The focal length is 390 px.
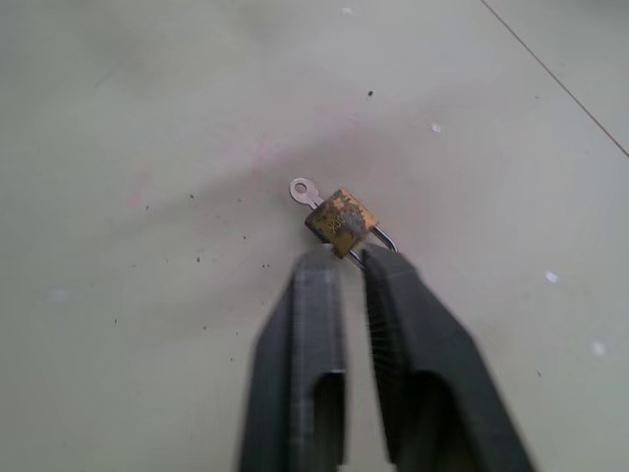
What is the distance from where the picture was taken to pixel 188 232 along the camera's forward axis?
15.7cm

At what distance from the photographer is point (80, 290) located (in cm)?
14.0

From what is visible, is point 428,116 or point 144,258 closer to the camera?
point 144,258

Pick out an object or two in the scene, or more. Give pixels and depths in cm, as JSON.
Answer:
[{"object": "padlock", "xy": [342, 222], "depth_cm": 16.4}]

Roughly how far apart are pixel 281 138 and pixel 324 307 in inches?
5.04

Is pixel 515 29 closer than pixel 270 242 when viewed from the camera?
No

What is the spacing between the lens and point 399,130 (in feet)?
0.65

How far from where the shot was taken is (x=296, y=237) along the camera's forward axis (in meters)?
0.17

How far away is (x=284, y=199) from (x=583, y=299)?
0.14 meters

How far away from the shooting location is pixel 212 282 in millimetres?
152

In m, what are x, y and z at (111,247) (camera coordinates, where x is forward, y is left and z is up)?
(0.148, 0.076, -0.005)

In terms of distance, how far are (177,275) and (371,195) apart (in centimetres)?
9.4

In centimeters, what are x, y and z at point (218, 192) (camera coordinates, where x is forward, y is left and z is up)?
(16.7, 3.9, 1.8)

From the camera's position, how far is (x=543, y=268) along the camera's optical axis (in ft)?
0.59

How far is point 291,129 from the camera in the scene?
187 mm

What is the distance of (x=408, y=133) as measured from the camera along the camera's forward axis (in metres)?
0.20

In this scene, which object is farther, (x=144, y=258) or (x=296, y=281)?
(x=144, y=258)
